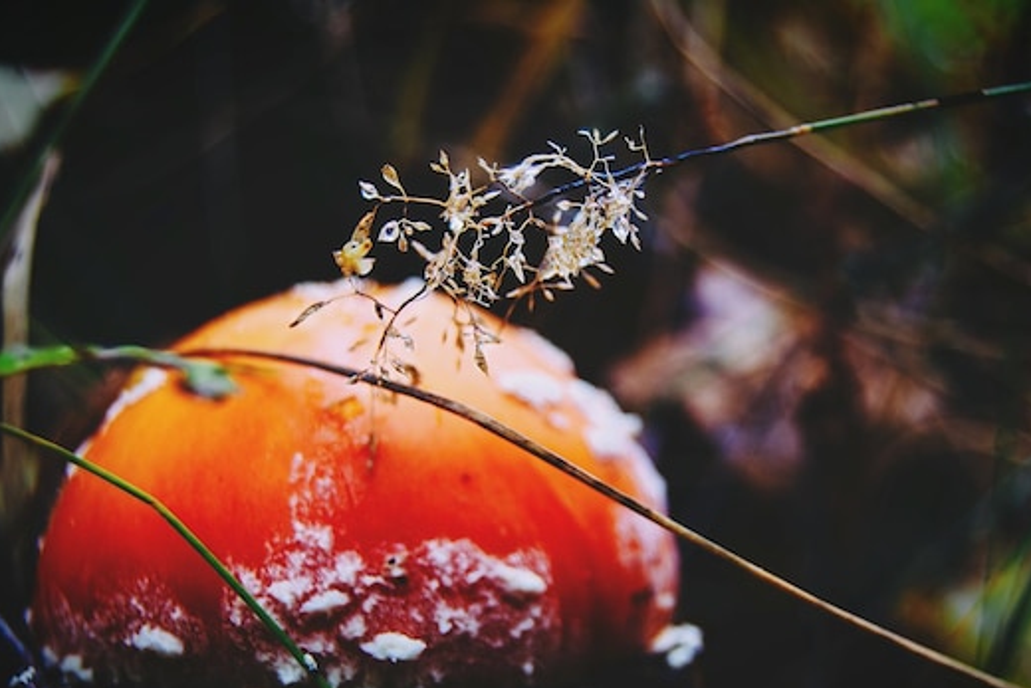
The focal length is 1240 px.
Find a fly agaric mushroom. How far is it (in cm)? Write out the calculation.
Pixel: (357, 514)
Edges: (48, 526), (661, 502)
Size in pixels = √((661 − 48)² + (526 − 502)²) = 613 px
Real size ≈ 6.8 cm
Depth = focal length × real size / size in pixels = 1240 × 6.8 / 613 = 13.8 cm
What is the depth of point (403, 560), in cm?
13.4
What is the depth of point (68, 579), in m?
0.139
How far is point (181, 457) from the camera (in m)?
0.138
